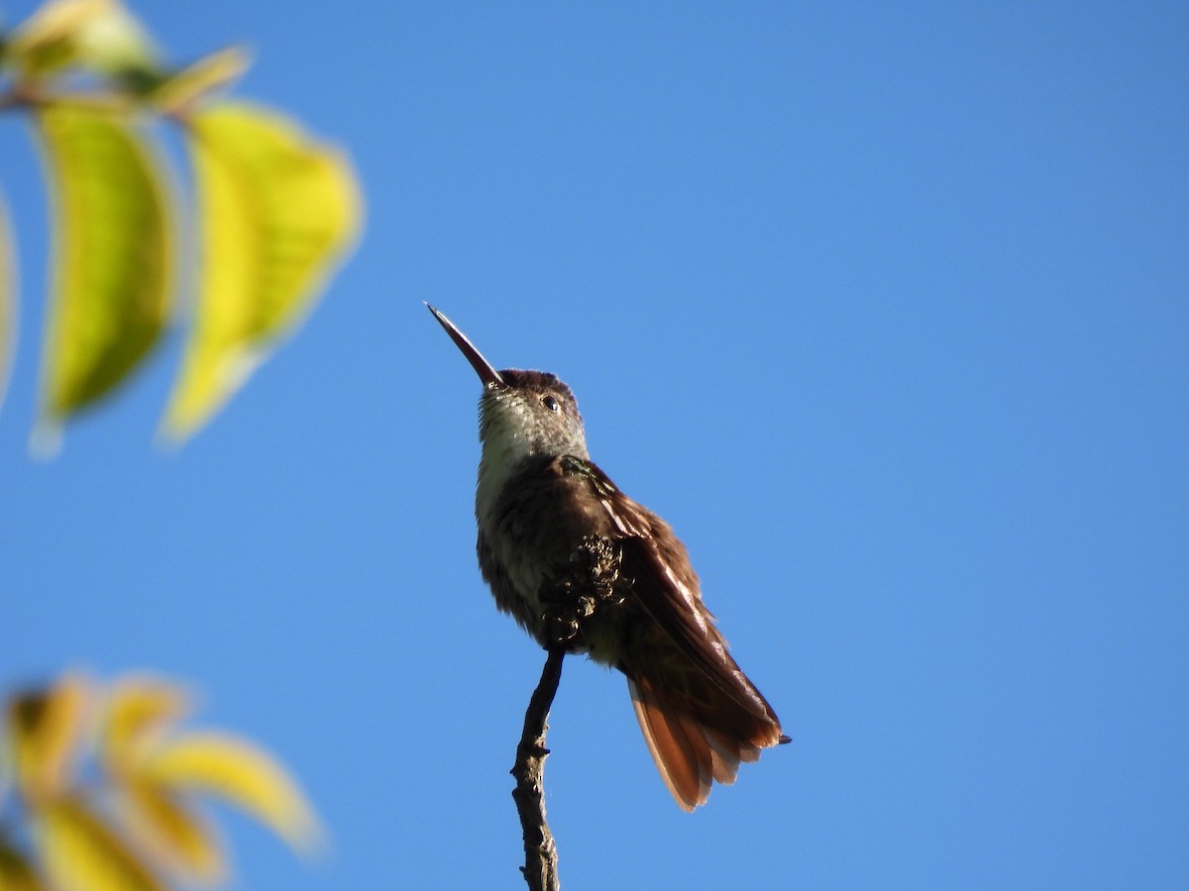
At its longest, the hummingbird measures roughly 4 inches.
